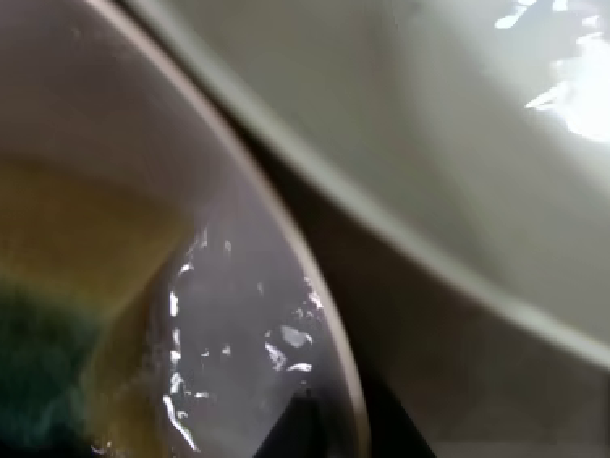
What's the z-distance of the point at (104, 99) from the camera?
Answer:
0.088 meters.
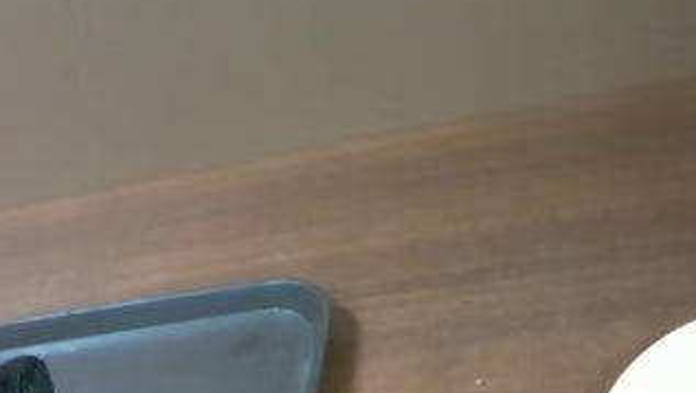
What's the z-distance of the point at (391, 225) from the camera?
Answer:
0.505 meters.
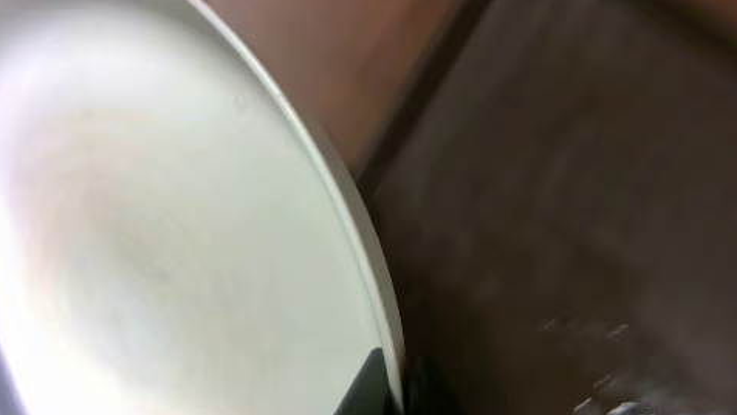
What's the z-distance of the point at (635, 358) from the camera?
Answer:
0.219 meters.
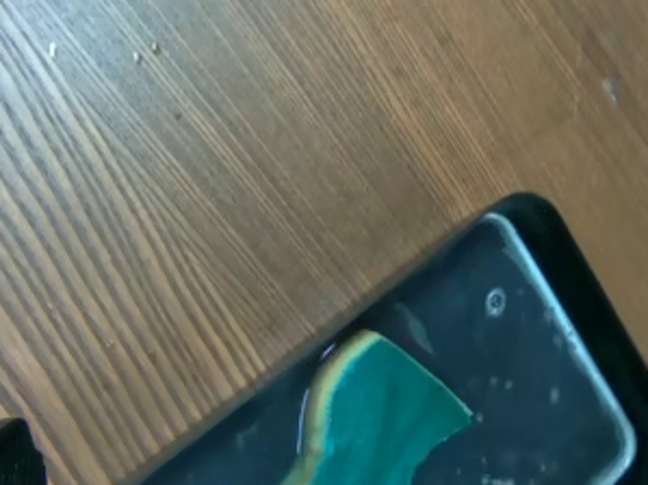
What's the z-distance of the point at (59, 410) from the camera?
Answer:
0.306 meters.
